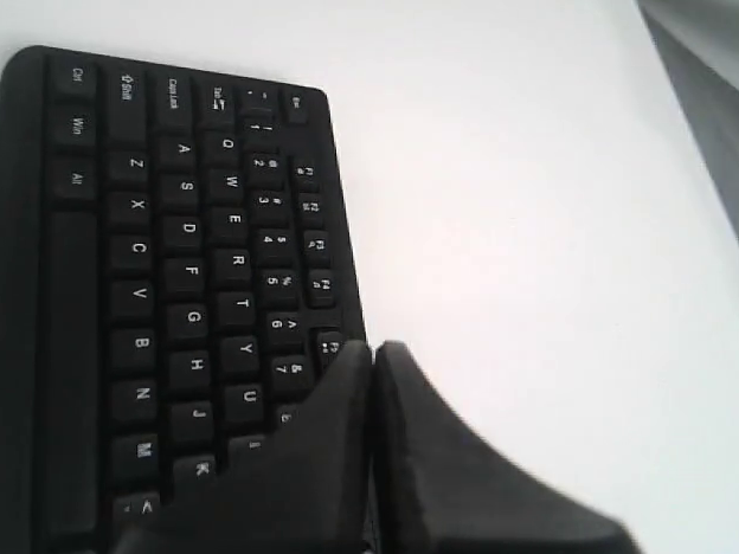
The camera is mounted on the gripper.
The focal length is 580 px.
the depth at the spot at pixel 293,98? Answer in a sentence.
Along the camera's viewing axis, the spot at pixel 293,98 is 10.9 inches out.
From the viewpoint of this shot, is the keyboard near 165,227 under 20 inches away?
yes
How much further from the camera does the spot at pixel 556,340 appear to be than the spot at pixel 194,58? Answer in a sentence.
The range offset of the spot at pixel 556,340 beyond the spot at pixel 194,58 is 1.8 inches.
Estimate, in the real 3D scene, the distance from the spot at pixel 103,129 to the spot at pixel 127,326. Answer in a sentence.
The estimated distance from the spot at pixel 127,326 to the spot at pixel 103,129 is 3.2 inches.
How far does the camera sit from the spot at pixel 686,329? Answer in a sentence.
The depth at the spot at pixel 686,329 is 15.2 inches.
As seen in the photo, which lies farther from the camera: the spot at pixel 127,326 or the spot at pixel 359,506? Answer in a sentence.
Out of the spot at pixel 127,326 and the spot at pixel 359,506, the one further from the camera is the spot at pixel 127,326.
